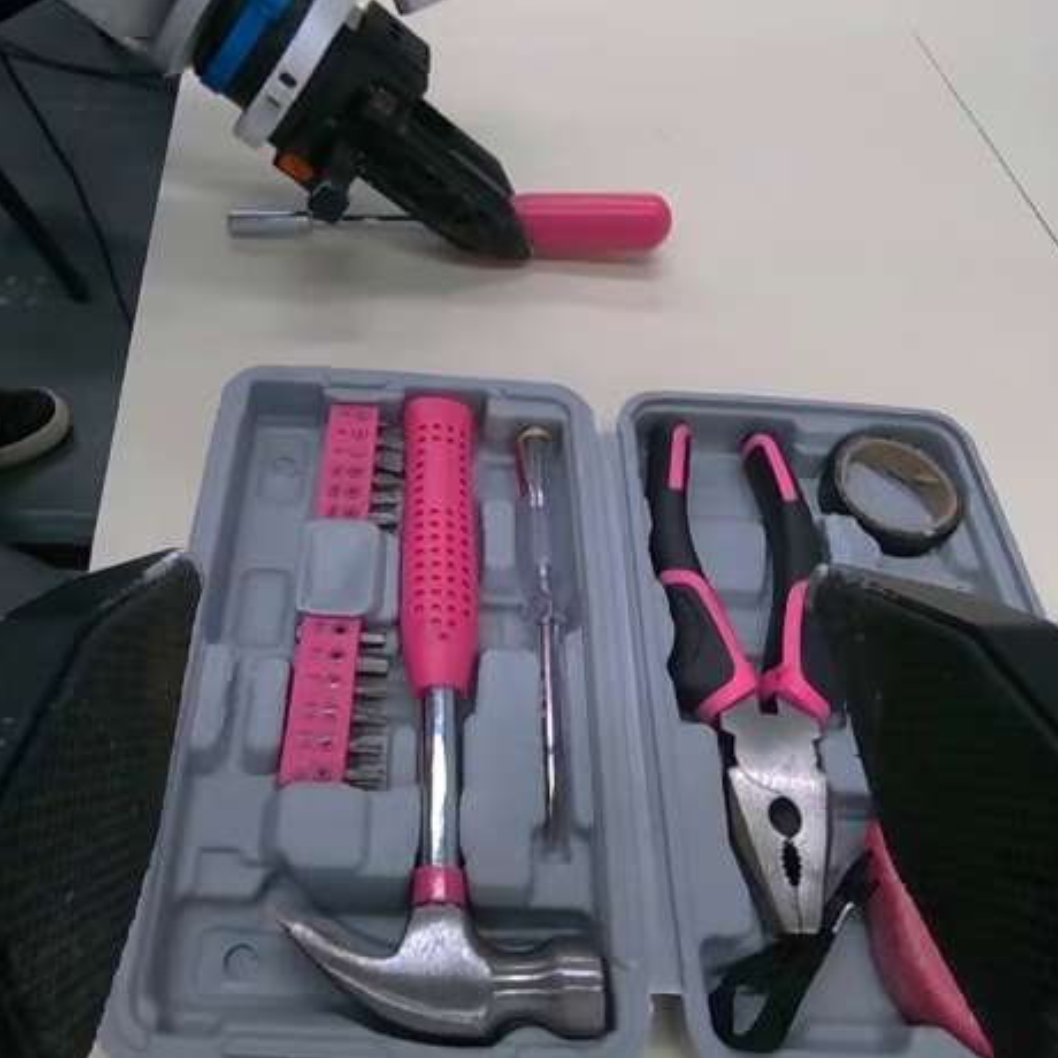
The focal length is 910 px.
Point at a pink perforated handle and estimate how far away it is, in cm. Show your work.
Location: (438, 527)
Endpoints: (403, 545), (474, 545)
Span in pixels = 474 − 403 = 71 px
Physical span ≈ 2.1 cm
Depth = focal length × physical span / span in pixels = 910 × 2.1 / 71 = 26.9 cm
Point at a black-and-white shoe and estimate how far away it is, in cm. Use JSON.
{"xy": [10, 428], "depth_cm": 110.2}
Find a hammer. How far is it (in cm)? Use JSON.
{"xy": [445, 985], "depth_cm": 19.4}
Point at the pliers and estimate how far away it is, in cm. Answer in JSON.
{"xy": [771, 711], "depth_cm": 24.2}
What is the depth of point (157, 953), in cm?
19.7
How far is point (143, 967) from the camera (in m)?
0.191
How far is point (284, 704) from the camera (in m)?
0.230
